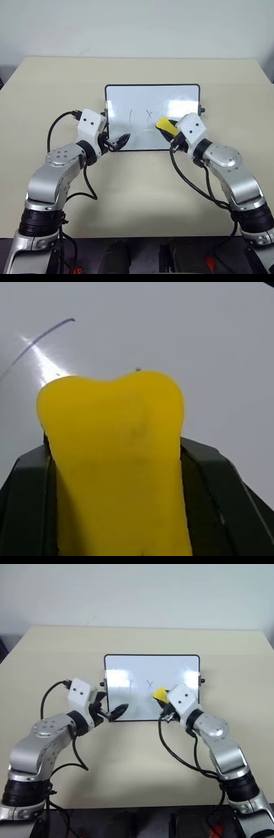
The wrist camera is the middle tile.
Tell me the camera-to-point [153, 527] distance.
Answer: 8.6 centimeters, roughly.
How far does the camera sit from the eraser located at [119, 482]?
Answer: It's 8.8 centimeters away.
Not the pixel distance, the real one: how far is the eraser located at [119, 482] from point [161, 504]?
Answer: Just about 1.0 centimeters.
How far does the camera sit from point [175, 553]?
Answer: It's 8.5 centimeters away.
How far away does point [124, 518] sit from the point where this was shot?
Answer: 8.6 centimeters or so.
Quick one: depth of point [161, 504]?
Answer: That's 8.8 centimeters.
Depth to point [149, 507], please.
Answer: I'd estimate 8.7 centimeters.
